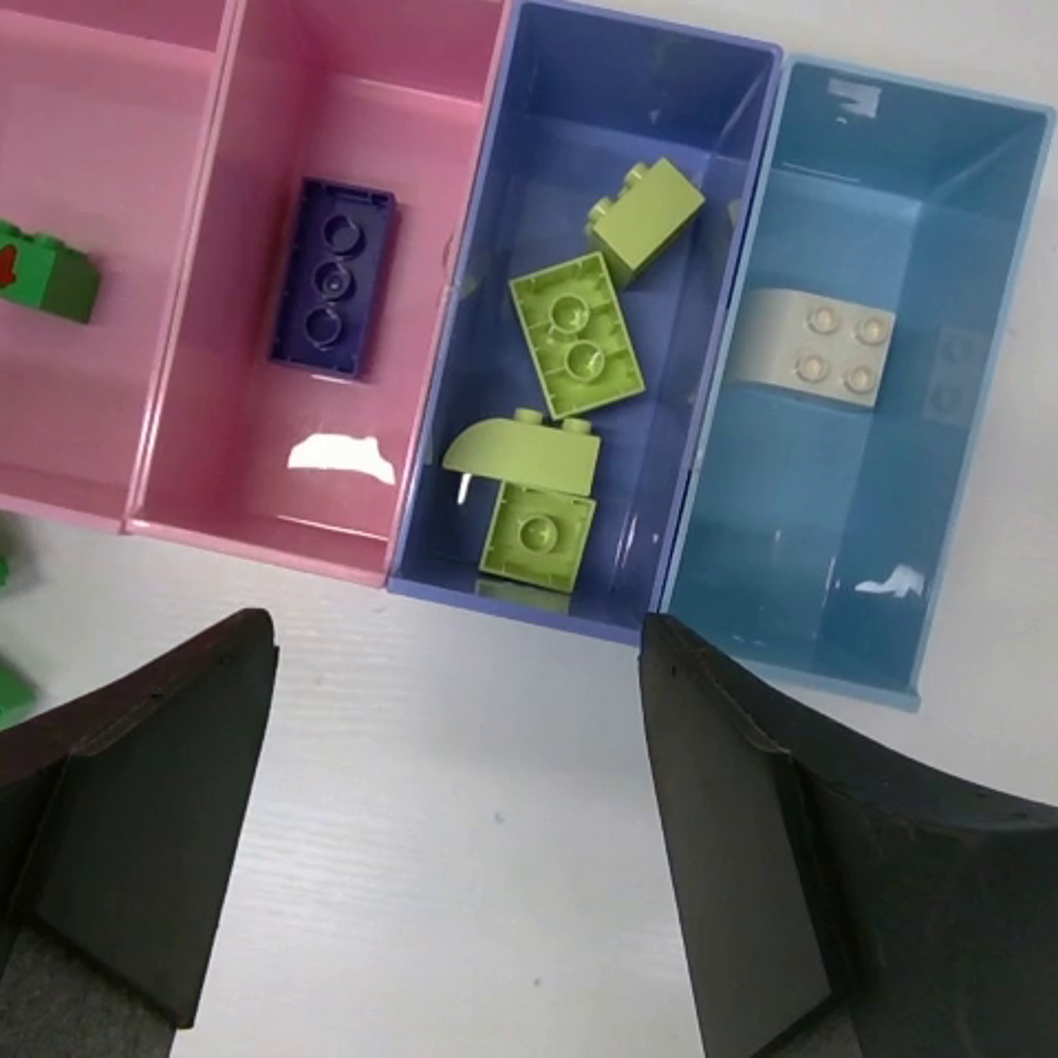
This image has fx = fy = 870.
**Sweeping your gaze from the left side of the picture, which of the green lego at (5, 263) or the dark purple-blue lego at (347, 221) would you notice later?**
The dark purple-blue lego

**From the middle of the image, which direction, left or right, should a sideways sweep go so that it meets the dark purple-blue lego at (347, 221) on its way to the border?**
Left

